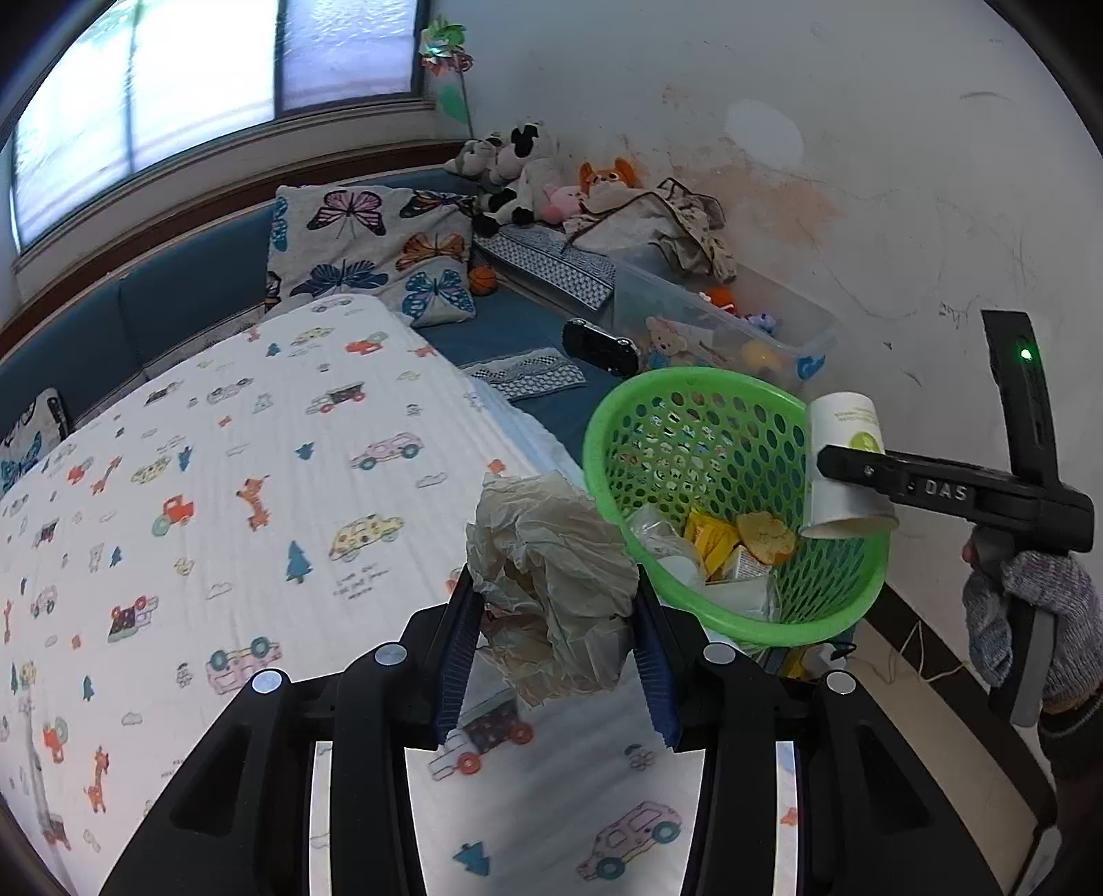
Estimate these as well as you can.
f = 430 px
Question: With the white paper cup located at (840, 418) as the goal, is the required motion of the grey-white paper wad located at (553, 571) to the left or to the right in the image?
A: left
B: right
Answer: B

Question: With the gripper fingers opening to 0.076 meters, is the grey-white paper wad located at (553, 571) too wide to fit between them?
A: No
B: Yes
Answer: A

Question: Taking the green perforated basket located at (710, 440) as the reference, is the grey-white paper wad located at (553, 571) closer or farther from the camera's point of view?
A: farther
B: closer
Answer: B

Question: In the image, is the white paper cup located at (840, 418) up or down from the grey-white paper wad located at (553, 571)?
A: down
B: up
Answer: B

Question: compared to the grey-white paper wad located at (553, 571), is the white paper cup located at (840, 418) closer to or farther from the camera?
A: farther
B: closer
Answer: A

